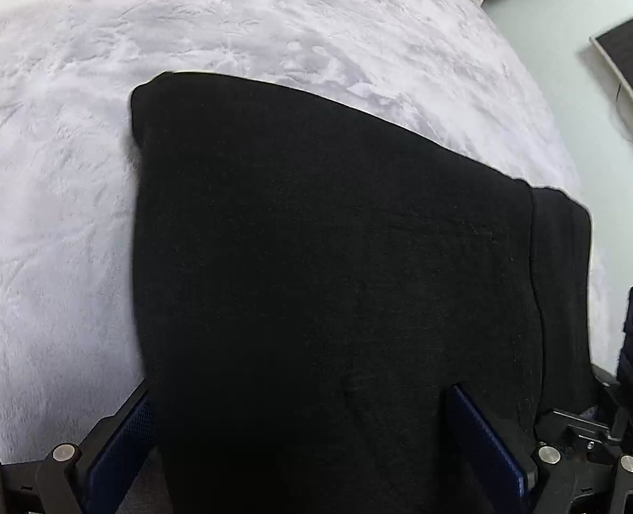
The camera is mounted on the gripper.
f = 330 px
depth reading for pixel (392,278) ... 131 mm
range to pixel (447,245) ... 149 mm
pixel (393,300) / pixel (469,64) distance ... 358 mm
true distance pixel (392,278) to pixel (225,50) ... 154 mm
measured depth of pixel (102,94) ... 116 mm
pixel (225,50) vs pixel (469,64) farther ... Pixel (469,64)
